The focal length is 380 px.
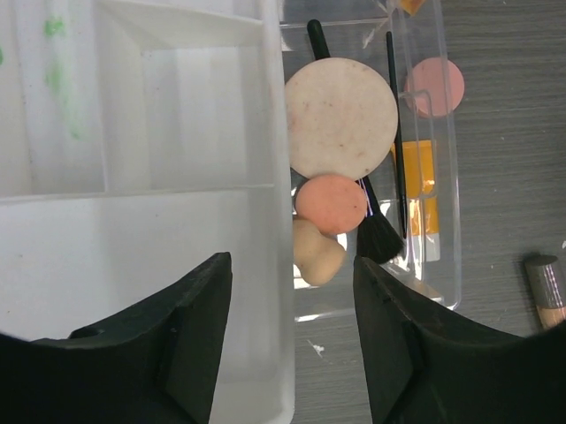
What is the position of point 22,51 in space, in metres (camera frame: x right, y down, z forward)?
(-0.109, -0.067, 0.163)

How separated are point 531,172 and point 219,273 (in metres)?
0.381

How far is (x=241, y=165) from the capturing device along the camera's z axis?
169 mm

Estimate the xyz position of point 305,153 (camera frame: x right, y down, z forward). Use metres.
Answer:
(0.016, -0.042, 0.274)

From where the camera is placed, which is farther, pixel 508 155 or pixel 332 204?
pixel 508 155

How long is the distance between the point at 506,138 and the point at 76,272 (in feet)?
1.279

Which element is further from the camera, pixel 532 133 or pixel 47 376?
pixel 532 133

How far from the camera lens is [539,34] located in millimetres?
368

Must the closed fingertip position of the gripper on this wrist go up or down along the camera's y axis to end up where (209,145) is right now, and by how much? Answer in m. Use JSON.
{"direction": "up", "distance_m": 0.048}

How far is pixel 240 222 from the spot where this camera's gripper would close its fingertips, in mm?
33

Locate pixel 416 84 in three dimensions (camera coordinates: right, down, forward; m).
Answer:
(0.125, -0.120, 0.352)

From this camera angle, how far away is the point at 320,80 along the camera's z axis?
0.265 m

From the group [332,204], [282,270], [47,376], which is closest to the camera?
[47,376]

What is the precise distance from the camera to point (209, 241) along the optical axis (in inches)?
6.66

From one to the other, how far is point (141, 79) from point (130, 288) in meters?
0.091

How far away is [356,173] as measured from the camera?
0.271m

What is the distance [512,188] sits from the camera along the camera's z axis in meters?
0.379

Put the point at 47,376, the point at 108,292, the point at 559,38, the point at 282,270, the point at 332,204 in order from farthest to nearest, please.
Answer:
the point at 559,38 > the point at 332,204 > the point at 108,292 > the point at 282,270 > the point at 47,376

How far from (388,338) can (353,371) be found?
1.095ft

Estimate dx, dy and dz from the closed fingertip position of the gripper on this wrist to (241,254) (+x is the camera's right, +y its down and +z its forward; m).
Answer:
(-0.021, 0.000, 0.019)

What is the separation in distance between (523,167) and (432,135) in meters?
0.103

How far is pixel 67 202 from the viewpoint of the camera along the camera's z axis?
0.552 ft

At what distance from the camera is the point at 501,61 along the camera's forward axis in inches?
14.55

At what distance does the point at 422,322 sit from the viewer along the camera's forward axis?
7.6 cm

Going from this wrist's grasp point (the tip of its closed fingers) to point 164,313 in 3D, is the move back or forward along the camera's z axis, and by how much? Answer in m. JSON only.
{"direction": "back", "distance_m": 0.065}

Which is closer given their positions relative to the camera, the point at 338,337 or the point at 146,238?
the point at 146,238

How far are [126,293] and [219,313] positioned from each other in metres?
0.071
